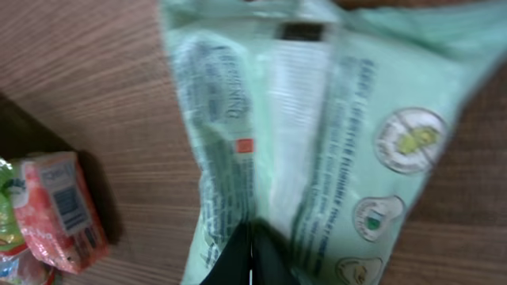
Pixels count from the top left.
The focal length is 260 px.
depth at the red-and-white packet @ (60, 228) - 5.8 in
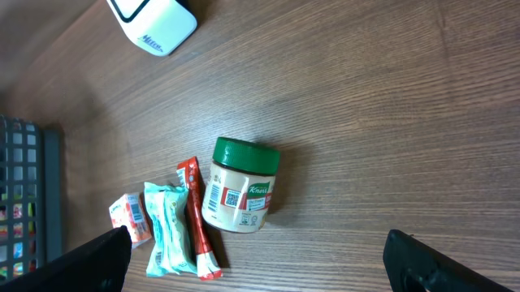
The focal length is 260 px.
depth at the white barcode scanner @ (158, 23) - 13.4 in
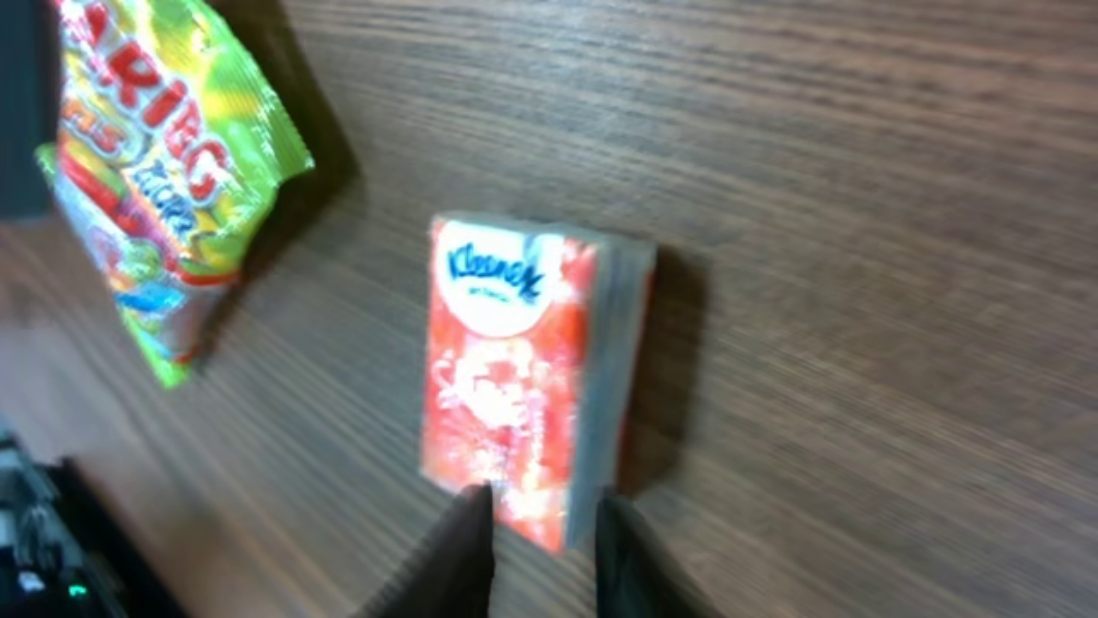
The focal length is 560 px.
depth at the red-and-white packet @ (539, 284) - 4.4 in
